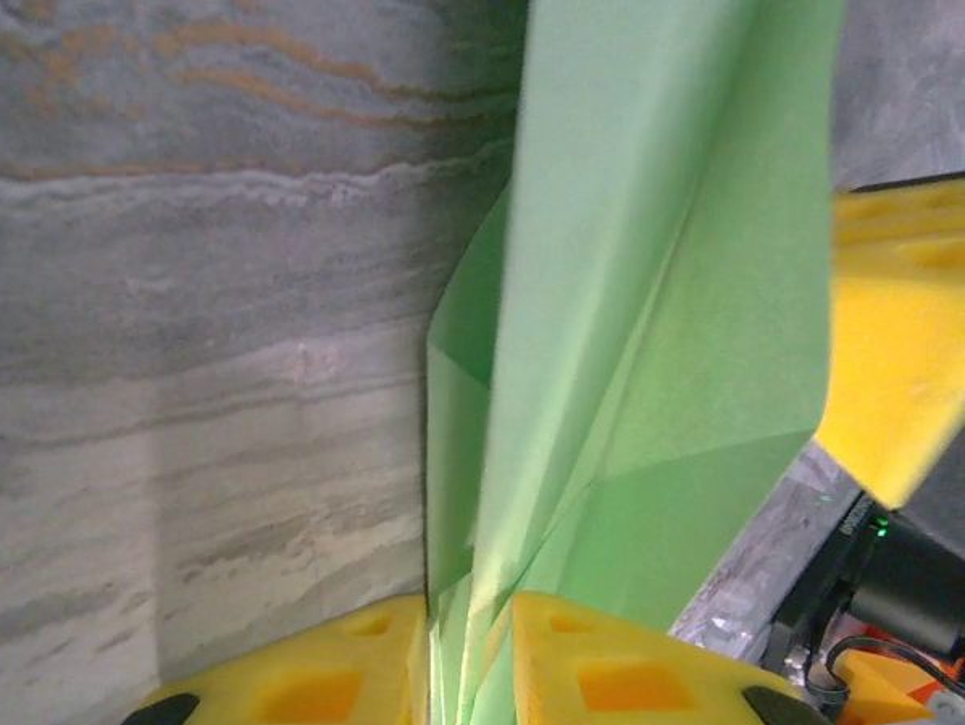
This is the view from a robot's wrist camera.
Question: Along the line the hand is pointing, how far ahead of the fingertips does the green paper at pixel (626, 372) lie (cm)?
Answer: Close to 2.2 centimeters.

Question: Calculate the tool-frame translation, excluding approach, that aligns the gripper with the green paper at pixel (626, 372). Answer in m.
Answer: Move 0.025 meters right and 0.031 meters up.

